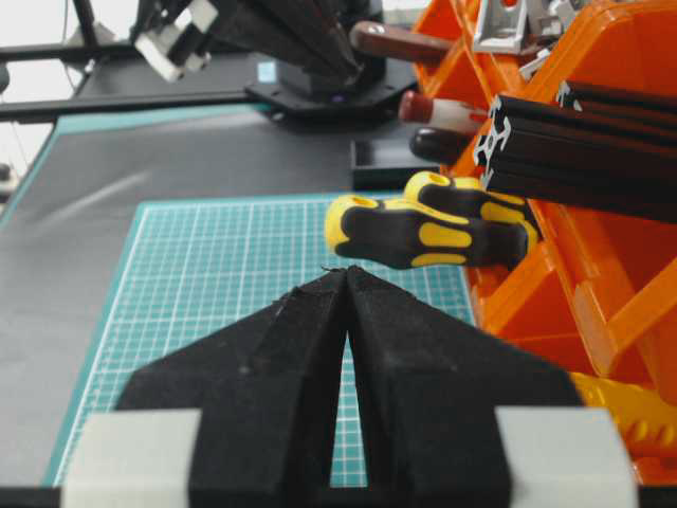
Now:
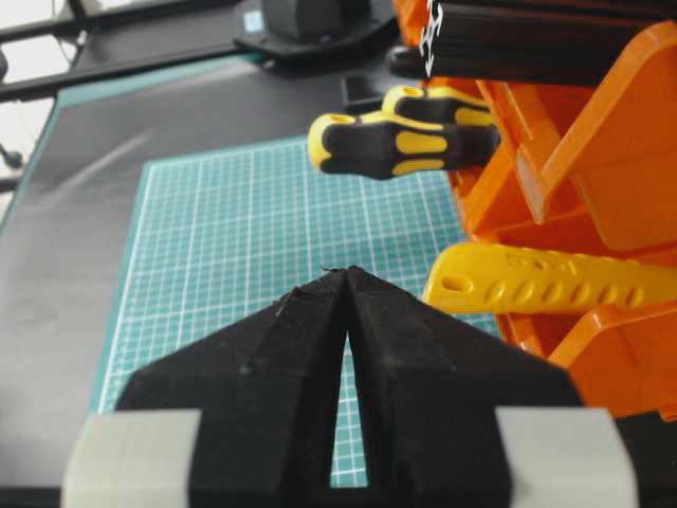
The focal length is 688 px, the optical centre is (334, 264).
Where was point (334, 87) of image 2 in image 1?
[343, 149]
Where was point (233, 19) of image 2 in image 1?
[246, 67]
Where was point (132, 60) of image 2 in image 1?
[139, 96]
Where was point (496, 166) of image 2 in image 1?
[526, 273]
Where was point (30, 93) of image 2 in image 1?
[29, 116]
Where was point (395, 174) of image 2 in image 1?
[413, 265]
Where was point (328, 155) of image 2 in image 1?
[346, 238]
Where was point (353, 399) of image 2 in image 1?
hidden
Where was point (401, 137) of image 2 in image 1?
[425, 228]
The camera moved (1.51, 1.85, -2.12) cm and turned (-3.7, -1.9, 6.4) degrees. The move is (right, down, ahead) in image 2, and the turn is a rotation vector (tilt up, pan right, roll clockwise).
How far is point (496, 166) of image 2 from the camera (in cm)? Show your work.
Match in image 1: (526, 273)
Lens distortion: small
Corrected for the turn = (526, 273) rotated by (3.7, 1.9, -6.4) degrees = (549, 205)
Disparity in x = 549 - 496 = 53 px
Pixels from centre = 549 - 334 = 215 px
Depth = (focal length × move right - pixels from centre × move ahead) / disparity = (688 × 1.51 - 215 × (-2.12)) / 53 = (1038.88 - (-455.8)) / 53 = 1494.68 / 53 = 28.2 cm
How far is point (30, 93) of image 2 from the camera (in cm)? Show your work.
Match in image 1: (29, 116)
Lens distortion: small
Corrected for the turn = (29, 116) rotated by (3.7, 1.9, -6.4) degrees = (35, 105)
Disparity in y = 105 - 93 = 12 px
Pixels from centre = 105 - 264 = -159 px
Depth = (focal length × move down - pixels from centre × move ahead) / disparity = (688 × 1.85 - (-159) × (-2.12)) / 12 = (1272.8 - 337.08) / 12 = 935.72 / 12 = 78.0 cm
